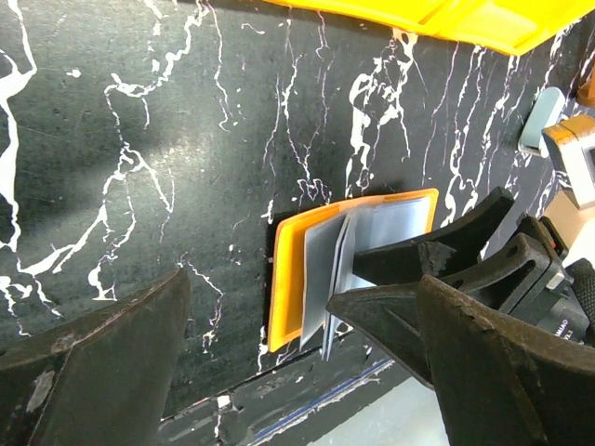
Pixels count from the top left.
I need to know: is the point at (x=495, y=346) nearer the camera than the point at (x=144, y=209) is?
Yes
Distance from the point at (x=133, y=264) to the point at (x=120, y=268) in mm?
Around 6 millimeters, point to point.
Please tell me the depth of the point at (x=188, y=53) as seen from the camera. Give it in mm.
About 182 millimeters.
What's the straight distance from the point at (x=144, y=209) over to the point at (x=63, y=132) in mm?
49 millimeters
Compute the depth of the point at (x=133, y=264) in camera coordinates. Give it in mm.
Roughly 203 millimeters.
